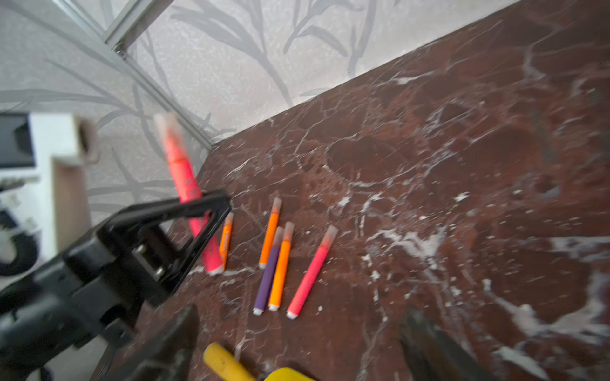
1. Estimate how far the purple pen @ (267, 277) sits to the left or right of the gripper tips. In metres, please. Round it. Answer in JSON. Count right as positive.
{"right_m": -0.04}
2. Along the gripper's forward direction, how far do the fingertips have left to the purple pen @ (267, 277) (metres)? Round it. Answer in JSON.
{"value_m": 0.19}
